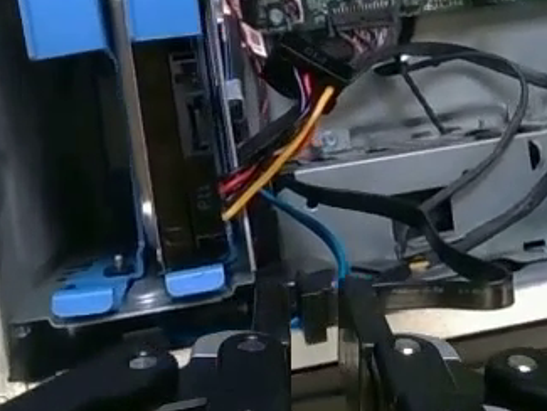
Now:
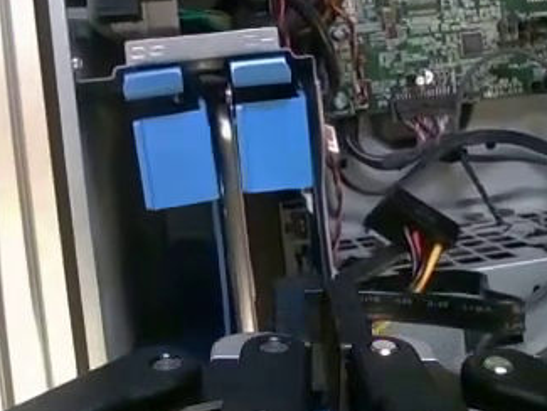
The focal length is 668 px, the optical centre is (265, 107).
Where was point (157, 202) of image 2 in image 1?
[40, 52]
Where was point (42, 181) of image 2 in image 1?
out of view
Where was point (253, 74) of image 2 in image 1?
out of view
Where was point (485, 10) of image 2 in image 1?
out of view
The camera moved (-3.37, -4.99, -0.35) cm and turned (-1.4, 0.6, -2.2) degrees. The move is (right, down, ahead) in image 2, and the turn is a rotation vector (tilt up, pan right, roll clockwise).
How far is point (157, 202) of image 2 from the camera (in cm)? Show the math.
Same point in image 1: (40, 52)
Lens distortion: small
Corrected for the turn = (40, 52) rotated by (1.4, -0.6, 2.2) degrees = (34, 27)
Shift in y = 27 − 202 = -175 px
Pixels from centre = 27 − 107 = -80 px
Depth = (focal length × move down − pixels from centre × move ahead) ÷ shift = (668 × (-4.99) − (-80) × (-0.35)) ÷ (-175) = (-3333.32 − 28) ÷ (-175) = -3361.32 ÷ (-175) = 19.2 cm
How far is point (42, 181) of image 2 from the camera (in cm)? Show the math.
Same point in image 1: out of view, so can't triangulate
Estimated depth ≈ 34.0 cm
